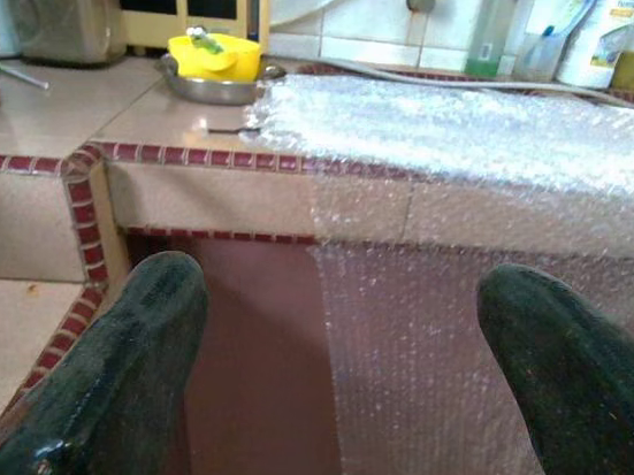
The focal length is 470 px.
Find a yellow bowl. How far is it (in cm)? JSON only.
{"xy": [236, 64], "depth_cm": 51.7}
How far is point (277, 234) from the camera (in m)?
0.435
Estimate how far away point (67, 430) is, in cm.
5.5
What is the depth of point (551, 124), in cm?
46.5
